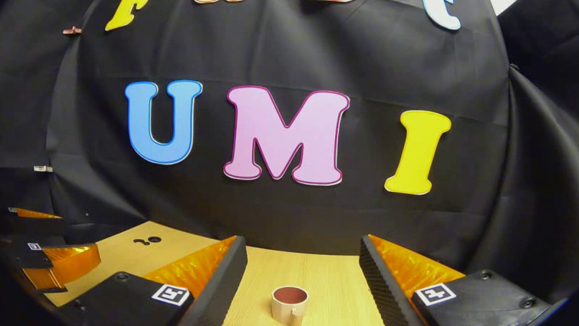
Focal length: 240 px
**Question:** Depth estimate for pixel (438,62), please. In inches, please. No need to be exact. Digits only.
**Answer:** 22

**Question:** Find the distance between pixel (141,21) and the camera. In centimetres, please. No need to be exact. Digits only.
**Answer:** 55

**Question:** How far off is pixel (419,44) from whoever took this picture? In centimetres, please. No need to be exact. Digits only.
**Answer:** 56

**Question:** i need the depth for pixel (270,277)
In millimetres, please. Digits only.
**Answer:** 610

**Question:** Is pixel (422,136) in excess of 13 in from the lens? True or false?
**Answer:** true

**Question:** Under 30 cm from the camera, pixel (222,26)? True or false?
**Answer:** false

